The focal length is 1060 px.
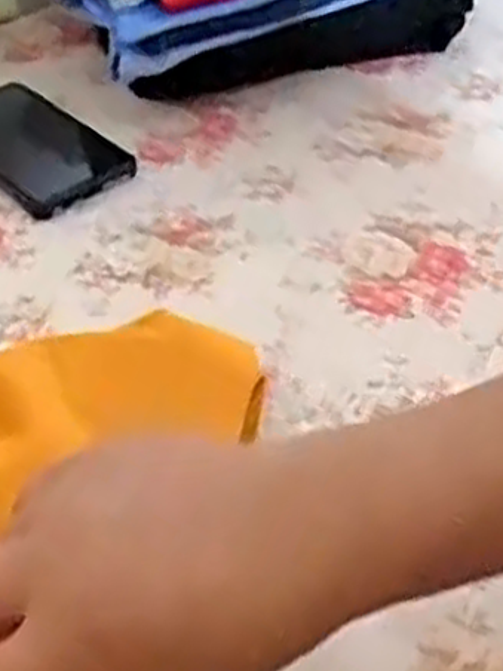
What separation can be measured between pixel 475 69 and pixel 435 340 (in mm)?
289

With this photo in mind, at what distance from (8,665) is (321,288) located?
32.0cm

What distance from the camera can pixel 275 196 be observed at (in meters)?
0.649

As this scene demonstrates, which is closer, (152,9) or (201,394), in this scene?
(201,394)

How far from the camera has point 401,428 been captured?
0.348m

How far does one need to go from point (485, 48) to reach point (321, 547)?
0.538m

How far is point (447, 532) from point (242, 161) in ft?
1.274

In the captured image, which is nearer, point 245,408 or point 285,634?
point 285,634

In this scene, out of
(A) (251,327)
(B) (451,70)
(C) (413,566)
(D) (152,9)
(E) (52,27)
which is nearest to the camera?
(C) (413,566)

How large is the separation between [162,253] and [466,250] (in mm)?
175

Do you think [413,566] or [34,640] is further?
[413,566]

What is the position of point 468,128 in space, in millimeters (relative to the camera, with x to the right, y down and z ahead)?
(145, -138, 700)

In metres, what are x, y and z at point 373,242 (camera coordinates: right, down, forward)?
(0.070, -0.053, 0.609)

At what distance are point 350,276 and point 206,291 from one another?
0.080 metres

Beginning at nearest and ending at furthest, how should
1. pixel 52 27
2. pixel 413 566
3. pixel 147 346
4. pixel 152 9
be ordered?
pixel 413 566 < pixel 147 346 < pixel 152 9 < pixel 52 27

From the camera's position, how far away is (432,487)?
0.339 m

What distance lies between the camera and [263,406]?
520 millimetres

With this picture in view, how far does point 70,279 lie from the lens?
0.603 metres

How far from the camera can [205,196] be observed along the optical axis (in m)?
0.651

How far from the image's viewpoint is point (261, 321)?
1.863 feet

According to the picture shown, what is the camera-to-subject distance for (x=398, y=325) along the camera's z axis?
1.831ft

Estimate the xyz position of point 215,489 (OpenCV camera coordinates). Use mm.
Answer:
(-11, 45, 327)

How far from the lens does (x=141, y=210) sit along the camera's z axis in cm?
64.7
